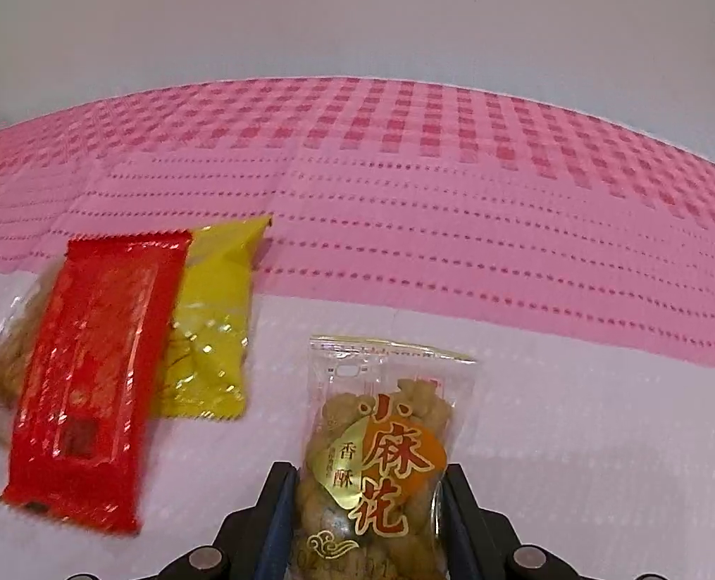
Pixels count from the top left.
Give me the range from the camera to the point at <712, 550>. -> ~93 millimeters
Compute the norm of the vector from the point at <17, 448> to the point at <573, 246>. -> ~259 millimeters
distance from camera to the point at <573, 246>? -> ~204 millimeters
